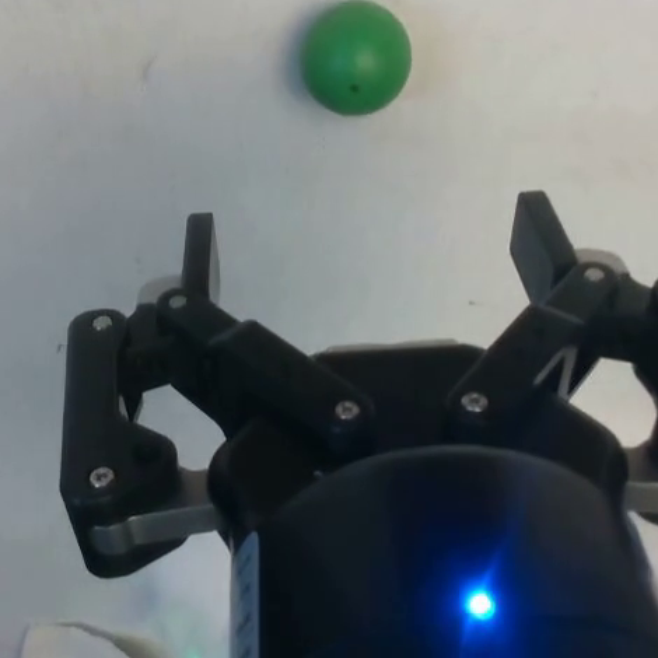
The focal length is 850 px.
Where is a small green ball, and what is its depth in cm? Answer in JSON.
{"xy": [356, 56], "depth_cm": 32.6}
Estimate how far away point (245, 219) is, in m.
0.421
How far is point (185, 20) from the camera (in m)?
0.356
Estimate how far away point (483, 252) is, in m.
0.430
